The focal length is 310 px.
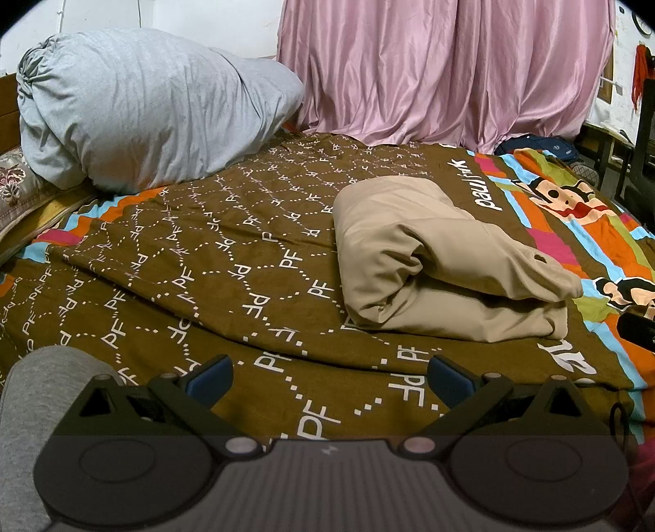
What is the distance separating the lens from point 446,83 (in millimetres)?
1078

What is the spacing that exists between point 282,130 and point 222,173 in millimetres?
607

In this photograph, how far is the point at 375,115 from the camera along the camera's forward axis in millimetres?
1054

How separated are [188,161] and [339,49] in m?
0.882

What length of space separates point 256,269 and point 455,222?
0.786 feet

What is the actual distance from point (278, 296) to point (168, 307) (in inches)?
4.79

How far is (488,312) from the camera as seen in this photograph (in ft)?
0.928

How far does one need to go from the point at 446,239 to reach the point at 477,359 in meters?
0.111

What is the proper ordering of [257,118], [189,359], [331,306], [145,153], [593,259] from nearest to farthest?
[189,359], [331,306], [593,259], [145,153], [257,118]

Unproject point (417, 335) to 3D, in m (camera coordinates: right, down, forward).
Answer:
(0.082, 0.048, 0.279)

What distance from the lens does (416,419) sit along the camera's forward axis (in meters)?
0.194

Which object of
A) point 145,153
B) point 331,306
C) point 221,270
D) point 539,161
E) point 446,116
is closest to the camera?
point 331,306

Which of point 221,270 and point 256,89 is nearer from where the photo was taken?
point 221,270

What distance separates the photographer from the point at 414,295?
0.290 metres

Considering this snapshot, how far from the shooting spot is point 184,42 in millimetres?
598

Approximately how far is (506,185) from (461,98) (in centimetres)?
63.4

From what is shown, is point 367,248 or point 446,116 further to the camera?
point 446,116

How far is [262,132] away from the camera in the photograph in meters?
0.808

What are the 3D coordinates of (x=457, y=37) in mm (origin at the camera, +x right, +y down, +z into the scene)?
(566, -1101, 938)

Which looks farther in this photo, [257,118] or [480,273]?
[257,118]

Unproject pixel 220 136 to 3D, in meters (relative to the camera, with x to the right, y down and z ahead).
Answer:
(-0.294, -0.396, 0.714)

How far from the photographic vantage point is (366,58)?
102.8cm

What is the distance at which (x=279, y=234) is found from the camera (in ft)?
1.491
